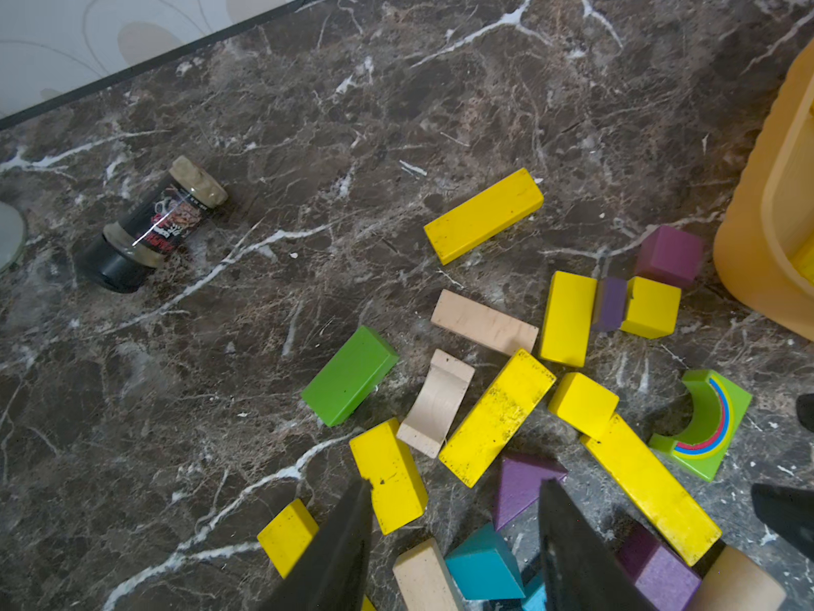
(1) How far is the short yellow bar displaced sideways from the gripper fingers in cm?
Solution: Left: 4.0 cm.
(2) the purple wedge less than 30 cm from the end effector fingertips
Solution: Yes.
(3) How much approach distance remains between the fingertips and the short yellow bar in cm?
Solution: 8.5 cm.
